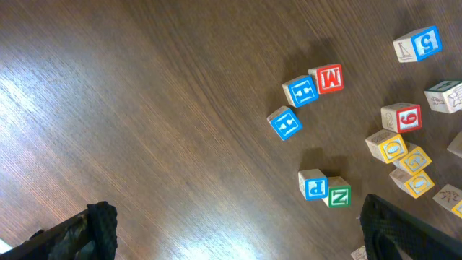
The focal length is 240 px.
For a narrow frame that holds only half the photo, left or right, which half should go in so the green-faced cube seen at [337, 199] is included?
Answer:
right
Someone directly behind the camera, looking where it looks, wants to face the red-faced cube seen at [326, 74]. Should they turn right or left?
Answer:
right
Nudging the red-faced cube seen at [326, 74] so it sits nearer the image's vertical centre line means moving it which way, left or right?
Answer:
left
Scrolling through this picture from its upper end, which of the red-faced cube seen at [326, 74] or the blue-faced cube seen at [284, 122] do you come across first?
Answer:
the red-faced cube
